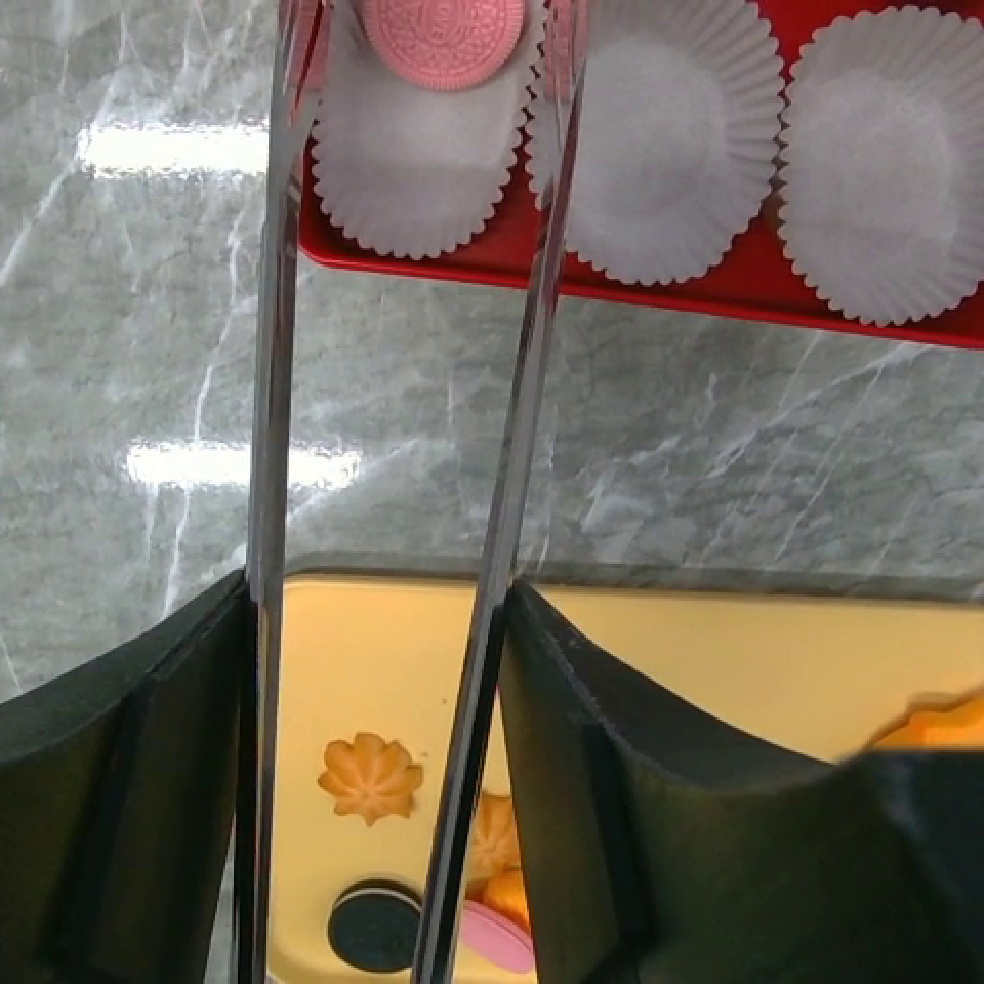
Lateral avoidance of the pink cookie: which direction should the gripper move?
left
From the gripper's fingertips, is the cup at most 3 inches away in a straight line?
no
